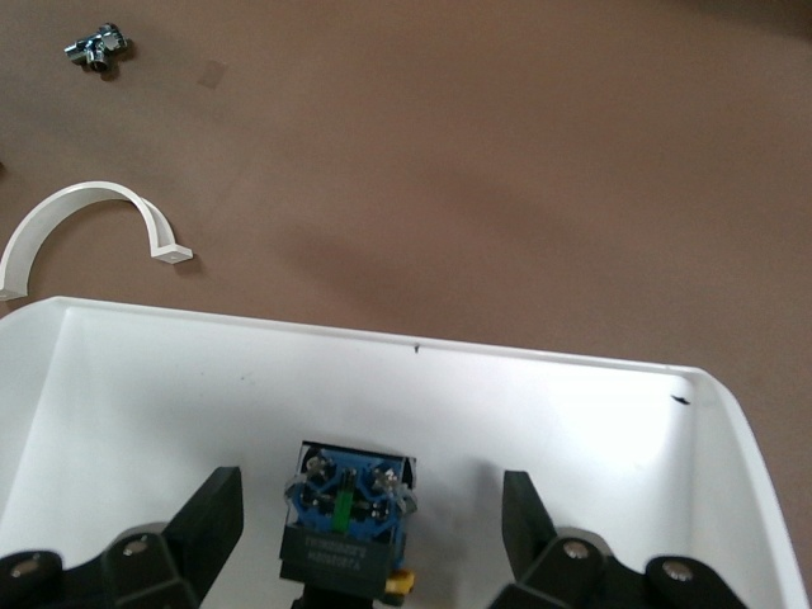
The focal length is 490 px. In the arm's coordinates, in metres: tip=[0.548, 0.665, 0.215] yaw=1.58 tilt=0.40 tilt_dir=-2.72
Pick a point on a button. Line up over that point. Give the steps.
Button: pixel (369, 520)
Where the gripper would land: (376, 485)
Offset right in the picture: about 0.003 m
Offset up in the picture: about -0.008 m
Picture right, in the arm's axes = (cos(yaw), sin(yaw)) = (cos(1.58), sin(1.58)) = (-0.009, 1.000)
Picture up, in the arm's axes = (-sin(yaw), cos(yaw)) = (-1.000, -0.009)
Move = offset right * picture right + offset up * picture up = 0.003 * (-0.009, 1.000) + (-0.008) * (-1.000, -0.009) = (0.008, 0.003) m
Target = tip + move = (0.548, 0.665) + (0.008, 0.003) = (0.556, 0.668) m
Length of the move = sqrt(0.008^2 + 0.003^2) = 0.009 m
Lined up before the move (within 0.02 m)? 0.009 < 0.02, so yes
